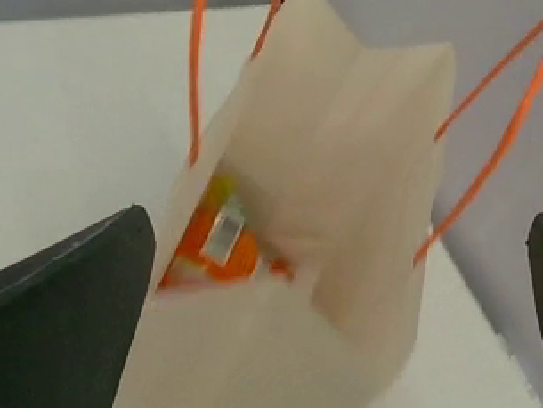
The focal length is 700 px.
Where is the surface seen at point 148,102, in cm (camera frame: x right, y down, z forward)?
(-10.8, -9.2, 63.9)

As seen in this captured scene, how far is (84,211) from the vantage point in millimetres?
563

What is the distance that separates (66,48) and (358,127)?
13.31 inches

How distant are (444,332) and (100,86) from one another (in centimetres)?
36.8

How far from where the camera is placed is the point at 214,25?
2.355 ft

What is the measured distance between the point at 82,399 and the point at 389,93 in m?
0.312

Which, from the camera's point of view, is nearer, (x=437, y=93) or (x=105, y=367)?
(x=105, y=367)

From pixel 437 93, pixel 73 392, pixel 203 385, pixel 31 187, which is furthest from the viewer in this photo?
pixel 31 187

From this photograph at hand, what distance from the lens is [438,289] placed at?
608mm

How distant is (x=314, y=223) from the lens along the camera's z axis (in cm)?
49.7

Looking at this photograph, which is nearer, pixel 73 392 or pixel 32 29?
pixel 73 392

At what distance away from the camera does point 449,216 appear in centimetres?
62.7

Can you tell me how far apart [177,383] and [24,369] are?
0.663 feet

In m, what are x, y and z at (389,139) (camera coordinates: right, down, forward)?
(0.070, -0.038, 0.409)

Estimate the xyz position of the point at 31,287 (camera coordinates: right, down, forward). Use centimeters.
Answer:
(-3.3, 1.2, 10.4)

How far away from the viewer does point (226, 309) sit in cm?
25.6

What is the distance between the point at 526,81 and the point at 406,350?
1.086 ft

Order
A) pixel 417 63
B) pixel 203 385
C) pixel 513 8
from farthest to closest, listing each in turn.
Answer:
pixel 513 8, pixel 417 63, pixel 203 385

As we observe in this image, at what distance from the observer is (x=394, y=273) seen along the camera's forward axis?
31.2 cm

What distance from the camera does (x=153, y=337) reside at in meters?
0.272

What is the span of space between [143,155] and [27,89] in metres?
0.113

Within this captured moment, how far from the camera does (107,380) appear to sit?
0.132 meters
